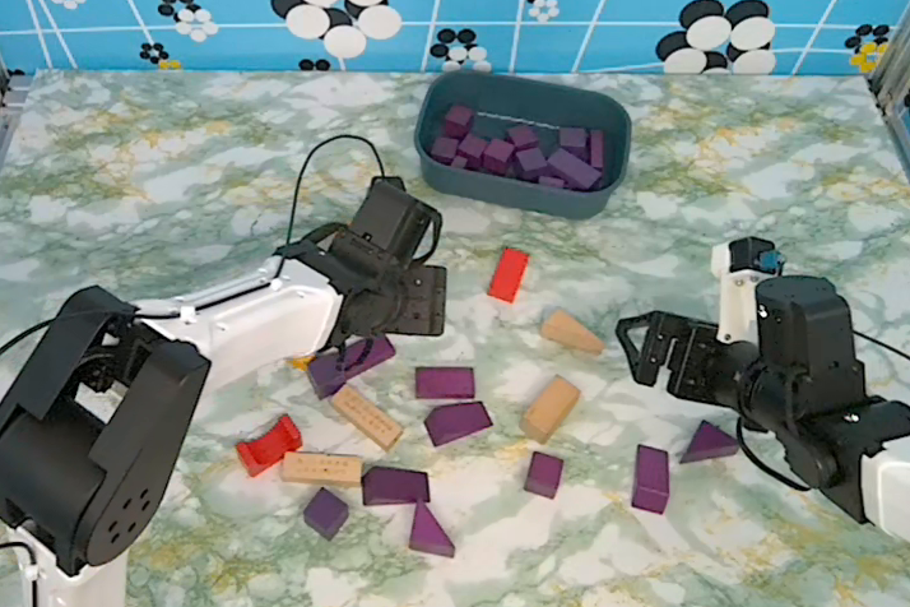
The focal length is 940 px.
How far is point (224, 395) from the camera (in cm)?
95.9
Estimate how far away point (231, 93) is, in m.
1.226
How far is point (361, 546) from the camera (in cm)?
85.9
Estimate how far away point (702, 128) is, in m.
1.179
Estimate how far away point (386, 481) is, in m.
0.901
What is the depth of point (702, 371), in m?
0.794
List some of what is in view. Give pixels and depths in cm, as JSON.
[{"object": "natural wood wedge", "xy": [561, 327], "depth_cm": 97.7}, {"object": "red brick", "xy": [509, 269], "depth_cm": 104.4}, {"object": "teal storage bin", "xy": [530, 147], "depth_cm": 112.3}, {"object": "natural wood brick", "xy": [555, 402], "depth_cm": 92.9}, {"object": "purple cube", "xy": [546, 472], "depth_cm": 88.0}]
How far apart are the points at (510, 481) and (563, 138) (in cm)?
41.9
